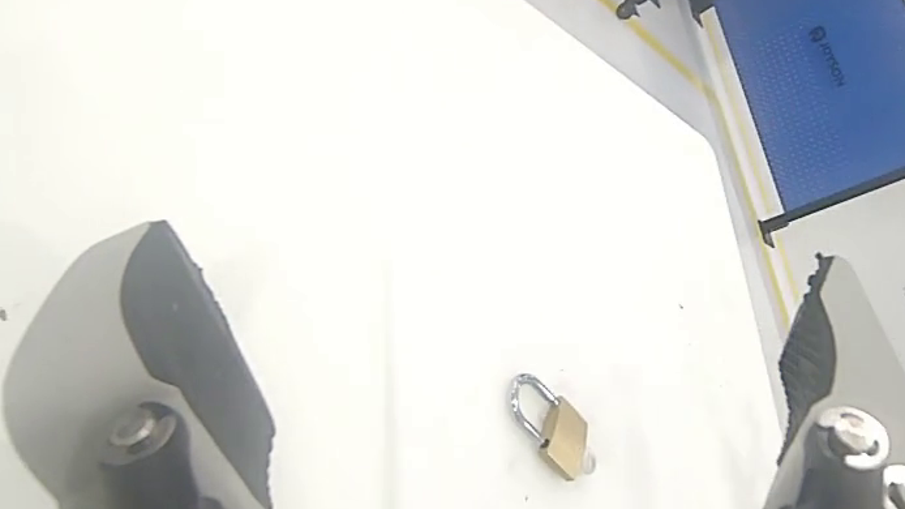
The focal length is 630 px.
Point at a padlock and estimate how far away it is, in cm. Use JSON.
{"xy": [561, 432], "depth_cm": 42.5}
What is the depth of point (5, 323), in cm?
22.1
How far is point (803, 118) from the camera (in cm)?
333.6
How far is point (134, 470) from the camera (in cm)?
6.6
